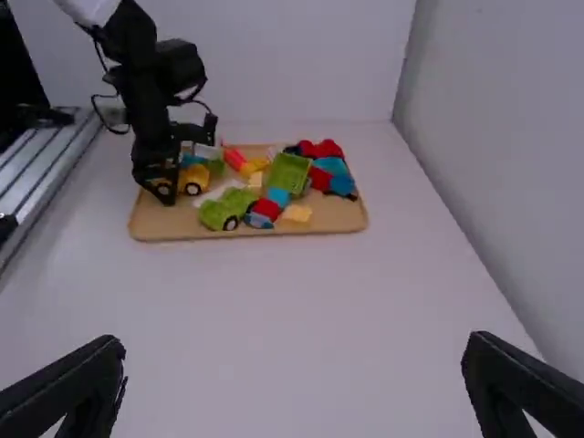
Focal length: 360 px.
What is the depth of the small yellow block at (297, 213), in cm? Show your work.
Physical size ≈ 4.2 cm
Endpoints: (284, 212), (310, 215)
Size in the image = √((310 − 284)² + (215 − 212)²) = 26 px
Depth = focal length × physical size ÷ size in the image = 360 × 4.2 ÷ 26 = 58.2 cm
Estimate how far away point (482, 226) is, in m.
0.568
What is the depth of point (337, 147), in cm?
71.0
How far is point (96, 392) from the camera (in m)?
0.083
